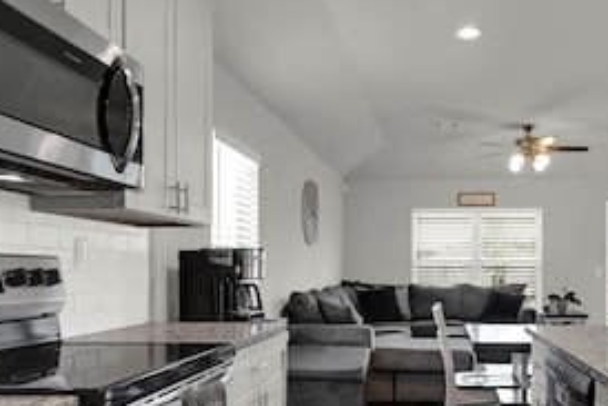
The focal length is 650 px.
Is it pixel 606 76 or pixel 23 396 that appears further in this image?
pixel 606 76

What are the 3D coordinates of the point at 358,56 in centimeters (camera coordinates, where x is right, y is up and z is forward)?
(42, 103, 480)

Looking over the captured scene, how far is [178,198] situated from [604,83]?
4.01 meters

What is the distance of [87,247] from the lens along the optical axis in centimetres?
269

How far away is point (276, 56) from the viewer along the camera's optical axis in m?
4.47

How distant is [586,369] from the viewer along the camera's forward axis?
1.66 metres

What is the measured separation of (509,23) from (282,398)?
8.75 feet

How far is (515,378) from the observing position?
3.65 metres

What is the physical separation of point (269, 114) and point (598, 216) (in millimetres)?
5358

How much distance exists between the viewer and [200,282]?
3305 millimetres

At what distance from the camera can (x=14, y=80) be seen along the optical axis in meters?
1.71

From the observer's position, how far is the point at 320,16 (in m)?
3.99

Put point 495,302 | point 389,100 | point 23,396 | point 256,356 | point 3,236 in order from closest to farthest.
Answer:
point 23,396, point 3,236, point 256,356, point 389,100, point 495,302

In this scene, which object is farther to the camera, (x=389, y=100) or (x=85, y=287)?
(x=389, y=100)

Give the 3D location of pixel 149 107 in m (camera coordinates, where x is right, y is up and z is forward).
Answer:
(-0.52, 0.32, 2.53)

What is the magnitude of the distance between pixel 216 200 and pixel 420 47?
1735mm

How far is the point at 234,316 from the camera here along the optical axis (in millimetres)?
3346

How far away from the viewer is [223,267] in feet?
10.9

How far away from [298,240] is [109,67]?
4.56m

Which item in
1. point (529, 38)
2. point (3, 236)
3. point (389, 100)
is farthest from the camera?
point (389, 100)

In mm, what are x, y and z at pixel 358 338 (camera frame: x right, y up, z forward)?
(472, -1148, 5371)

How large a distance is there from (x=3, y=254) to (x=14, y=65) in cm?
70

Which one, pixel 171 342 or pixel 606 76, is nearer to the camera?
pixel 171 342
